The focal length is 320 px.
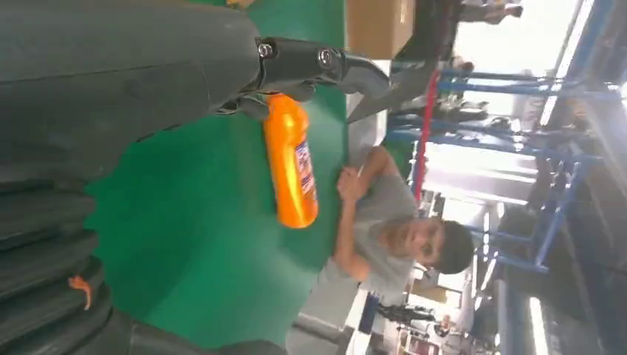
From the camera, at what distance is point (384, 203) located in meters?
1.032

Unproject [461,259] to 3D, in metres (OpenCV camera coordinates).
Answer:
(0.398, 0.211, 0.845)

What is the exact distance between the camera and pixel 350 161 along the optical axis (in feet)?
3.204

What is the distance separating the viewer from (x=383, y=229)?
0.991 m

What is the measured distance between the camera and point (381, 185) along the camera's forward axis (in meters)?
1.079

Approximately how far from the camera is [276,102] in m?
0.470

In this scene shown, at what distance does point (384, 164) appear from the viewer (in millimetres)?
1120

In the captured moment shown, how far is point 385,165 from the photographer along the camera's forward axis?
1.121 meters

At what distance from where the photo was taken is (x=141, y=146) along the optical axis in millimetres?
311

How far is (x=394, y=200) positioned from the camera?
3.398 feet

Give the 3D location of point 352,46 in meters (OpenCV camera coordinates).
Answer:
(0.106, -0.337, 0.808)
